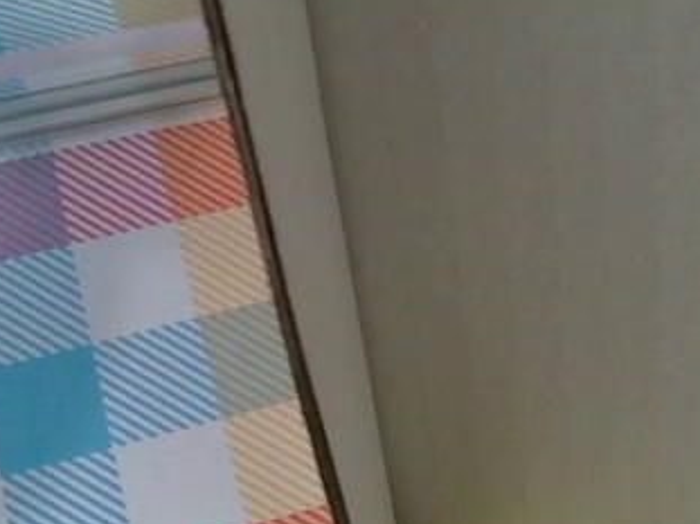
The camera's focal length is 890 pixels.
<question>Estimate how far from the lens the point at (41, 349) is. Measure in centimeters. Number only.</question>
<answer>72.4</answer>
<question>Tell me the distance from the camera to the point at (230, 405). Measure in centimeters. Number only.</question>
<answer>72.3</answer>
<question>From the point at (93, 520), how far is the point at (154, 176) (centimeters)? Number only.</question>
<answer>28.9</answer>
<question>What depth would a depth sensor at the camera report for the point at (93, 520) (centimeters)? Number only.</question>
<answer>68.9</answer>
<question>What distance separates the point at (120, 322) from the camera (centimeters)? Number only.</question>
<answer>73.6</answer>
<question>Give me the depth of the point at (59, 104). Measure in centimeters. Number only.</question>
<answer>76.2</answer>
